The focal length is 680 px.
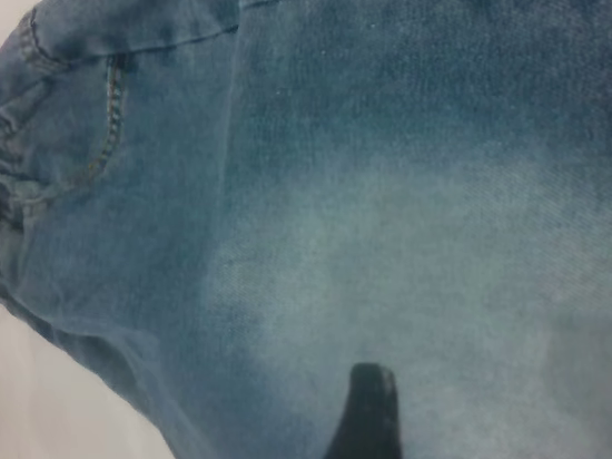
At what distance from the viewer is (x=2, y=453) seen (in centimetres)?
44.4

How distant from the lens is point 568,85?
6.66 inches

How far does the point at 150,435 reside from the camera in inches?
14.06

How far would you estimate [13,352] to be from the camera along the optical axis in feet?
1.462

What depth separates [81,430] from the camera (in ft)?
1.311

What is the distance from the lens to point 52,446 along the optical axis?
0.420m

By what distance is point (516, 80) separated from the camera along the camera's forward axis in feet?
0.577

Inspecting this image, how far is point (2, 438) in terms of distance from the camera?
0.445 metres
